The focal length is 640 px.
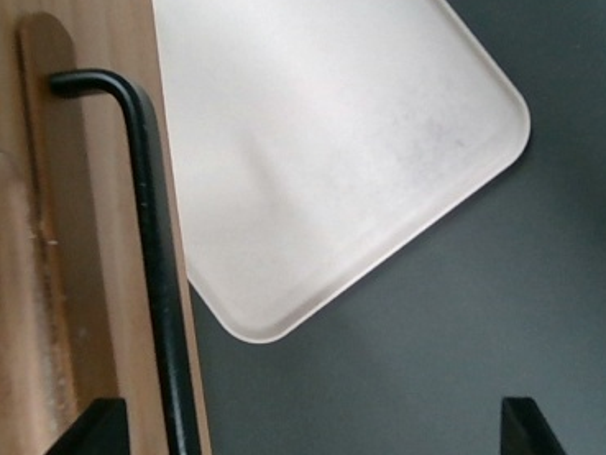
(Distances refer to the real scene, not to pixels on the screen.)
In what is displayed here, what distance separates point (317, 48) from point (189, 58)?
0.10 meters

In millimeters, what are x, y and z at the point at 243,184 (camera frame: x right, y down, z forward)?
(-43, -32, 475)

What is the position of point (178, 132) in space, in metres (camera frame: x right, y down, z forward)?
(-0.093, -0.072, 0.481)

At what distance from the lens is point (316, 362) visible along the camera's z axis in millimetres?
477

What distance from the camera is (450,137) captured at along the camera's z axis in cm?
44.1

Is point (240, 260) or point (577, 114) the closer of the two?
point (577, 114)

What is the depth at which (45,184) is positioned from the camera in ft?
0.57

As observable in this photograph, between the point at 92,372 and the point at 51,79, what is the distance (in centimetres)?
8.4

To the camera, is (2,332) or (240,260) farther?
(240,260)

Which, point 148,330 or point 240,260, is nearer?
point 148,330

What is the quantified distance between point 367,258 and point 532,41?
0.632 feet

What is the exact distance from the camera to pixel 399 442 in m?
0.47

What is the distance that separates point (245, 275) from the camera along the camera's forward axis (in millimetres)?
480

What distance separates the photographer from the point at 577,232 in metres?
0.43

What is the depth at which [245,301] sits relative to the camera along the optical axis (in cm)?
48.2

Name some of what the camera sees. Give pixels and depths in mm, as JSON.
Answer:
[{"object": "handle", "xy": [151, 275], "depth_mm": 183}]

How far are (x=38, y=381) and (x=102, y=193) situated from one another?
0.209ft

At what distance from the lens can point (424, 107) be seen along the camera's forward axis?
17.43 inches
